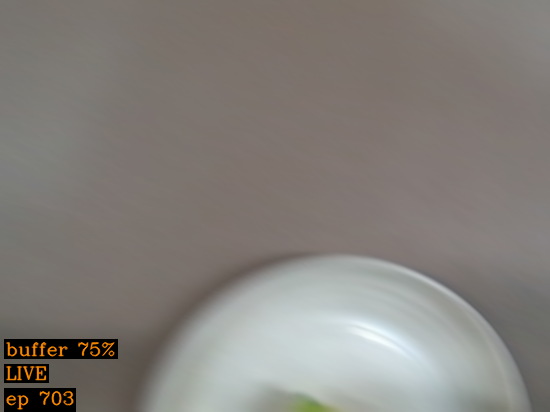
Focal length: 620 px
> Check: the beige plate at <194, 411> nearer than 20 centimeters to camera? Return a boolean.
False
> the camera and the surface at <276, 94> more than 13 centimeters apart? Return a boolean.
True
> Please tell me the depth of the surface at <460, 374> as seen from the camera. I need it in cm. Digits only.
31.6
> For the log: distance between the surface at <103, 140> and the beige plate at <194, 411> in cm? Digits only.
14.4
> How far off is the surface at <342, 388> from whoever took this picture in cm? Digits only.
31.6
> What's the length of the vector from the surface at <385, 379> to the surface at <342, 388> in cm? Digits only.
2.3
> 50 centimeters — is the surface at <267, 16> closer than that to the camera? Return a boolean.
True
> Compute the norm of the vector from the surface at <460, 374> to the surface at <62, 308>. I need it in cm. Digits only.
20.9
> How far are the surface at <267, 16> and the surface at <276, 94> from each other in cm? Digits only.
4.1
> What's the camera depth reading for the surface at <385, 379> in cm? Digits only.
31.7
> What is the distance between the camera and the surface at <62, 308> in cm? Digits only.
31.8
